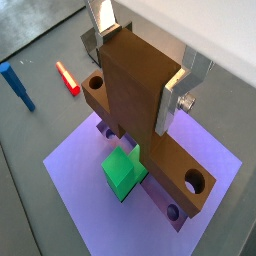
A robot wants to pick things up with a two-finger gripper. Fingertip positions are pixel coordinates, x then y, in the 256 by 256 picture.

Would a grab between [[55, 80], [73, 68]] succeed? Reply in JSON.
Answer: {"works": true}

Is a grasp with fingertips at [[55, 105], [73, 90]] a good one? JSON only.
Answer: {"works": false, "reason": "finger_hits_object"}

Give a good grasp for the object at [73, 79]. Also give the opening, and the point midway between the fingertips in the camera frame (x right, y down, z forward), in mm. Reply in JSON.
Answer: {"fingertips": [[60, 84], [74, 74]], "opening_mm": 43, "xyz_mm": [-152, -98, 412]}

